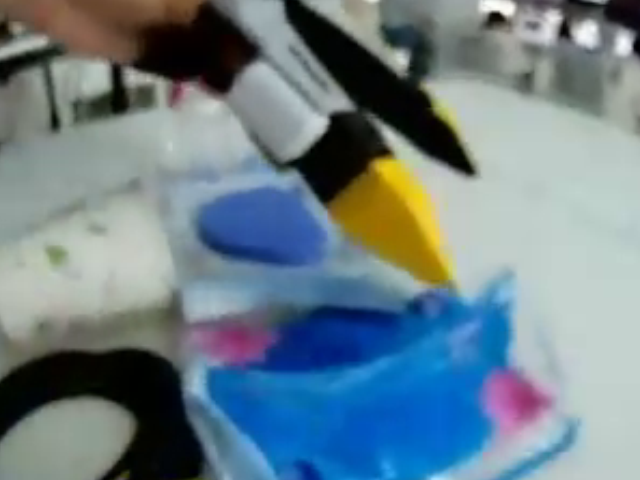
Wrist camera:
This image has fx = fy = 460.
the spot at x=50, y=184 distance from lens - 39.4 cm
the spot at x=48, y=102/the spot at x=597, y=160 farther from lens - the spot at x=48, y=102
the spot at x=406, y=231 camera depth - 14.6 cm
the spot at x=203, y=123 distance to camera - 36.1 cm
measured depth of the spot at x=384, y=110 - 22.8 cm
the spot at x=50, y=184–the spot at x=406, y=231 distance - 38.8 cm
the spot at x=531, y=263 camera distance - 27.4 cm
